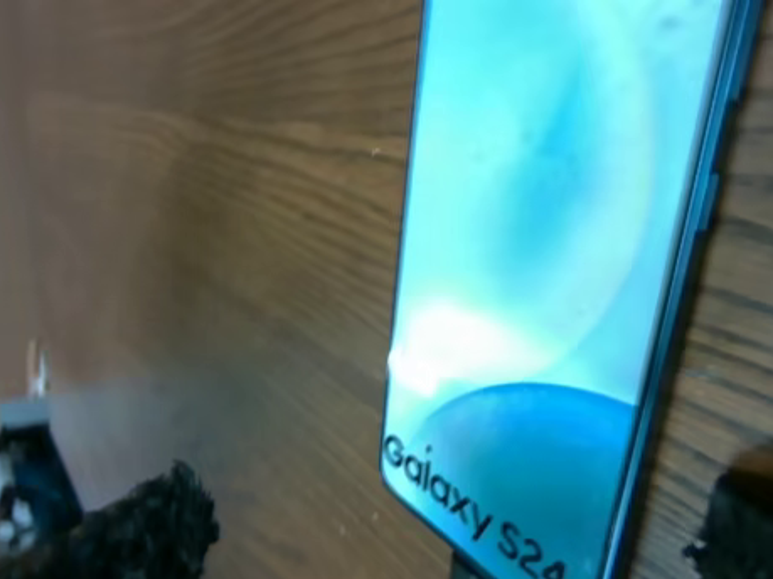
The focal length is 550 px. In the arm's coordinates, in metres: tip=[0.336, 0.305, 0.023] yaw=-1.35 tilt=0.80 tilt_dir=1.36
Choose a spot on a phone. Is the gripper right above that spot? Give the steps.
Phone: pixel (580, 91)
Going straight down, the gripper lands at: (548, 458)
Offset right in the image ≈ 0.005 m
Offset up in the image ≈ 0.072 m
Image right, in the arm's axes = (cos(yaw), sin(yaw)) = (cos(-1.35), sin(-1.35)) = (0.219, -0.976)
Image up, in the arm's axes = (-sin(yaw), cos(yaw)) = (0.976, 0.219)
Move = offset right * image right + offset up * image up = 0.005 * (0.219, -0.976) + 0.072 * (0.976, 0.219) = (0.071, 0.011) m
Goal = tip + move = (0.336, 0.305) + (0.071, 0.011) = (0.407, 0.316) m
Distance to move = sqrt(0.071^2 + 0.011^2) = 0.072 m
Lined up (within 0.02 m)? 0.072 >= 0.02, so no
